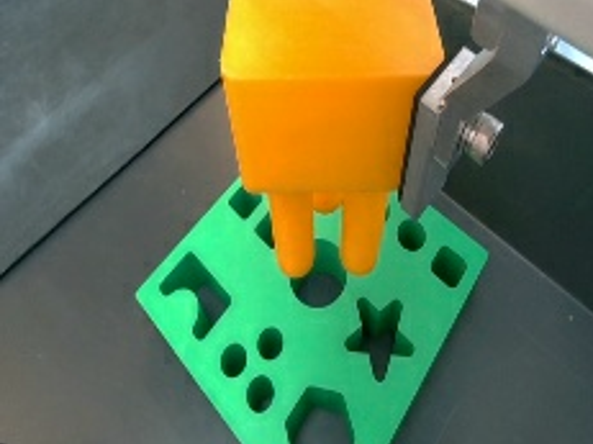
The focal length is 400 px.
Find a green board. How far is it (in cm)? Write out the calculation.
Location: (299, 355)
Opposite edges: (166, 260), (415, 393)
Span in the image = sqrt((415 - 166)^2 + (393 - 260)^2) = 282 px
Physical span: about 23.6 cm
Depth = focal length * physical span / span in the image = 400 * 23.6 / 282 = 33.5 cm
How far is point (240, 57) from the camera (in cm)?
11.5
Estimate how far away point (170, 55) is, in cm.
51.6
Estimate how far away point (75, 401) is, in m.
0.37
